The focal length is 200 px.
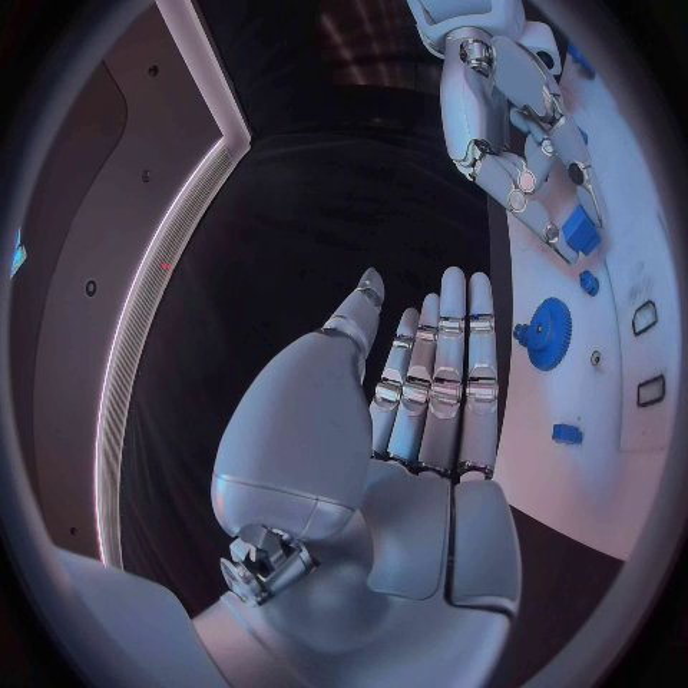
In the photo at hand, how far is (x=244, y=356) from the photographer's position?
641mm

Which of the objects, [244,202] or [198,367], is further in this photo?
[244,202]

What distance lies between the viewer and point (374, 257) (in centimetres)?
63.5

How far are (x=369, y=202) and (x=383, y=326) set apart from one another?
0.438 meters

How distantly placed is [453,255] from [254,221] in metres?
0.894

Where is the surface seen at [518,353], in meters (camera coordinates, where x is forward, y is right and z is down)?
(0.193, 0.222, 0.009)

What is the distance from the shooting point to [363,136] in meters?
0.853

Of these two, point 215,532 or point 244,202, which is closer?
point 215,532

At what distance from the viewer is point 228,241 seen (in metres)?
0.830

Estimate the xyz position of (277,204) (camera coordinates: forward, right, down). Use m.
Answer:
(0.819, -0.342, -0.549)

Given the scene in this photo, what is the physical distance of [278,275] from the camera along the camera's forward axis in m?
0.696

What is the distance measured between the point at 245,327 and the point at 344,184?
0.652m

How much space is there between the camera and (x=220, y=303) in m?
0.733

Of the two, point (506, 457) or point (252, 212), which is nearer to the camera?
point (506, 457)

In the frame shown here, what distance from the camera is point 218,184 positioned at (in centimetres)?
102.2

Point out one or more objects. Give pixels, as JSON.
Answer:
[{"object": "blue gear", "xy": [546, 334]}]

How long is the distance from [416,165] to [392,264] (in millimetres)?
499

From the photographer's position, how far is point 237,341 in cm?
66.2
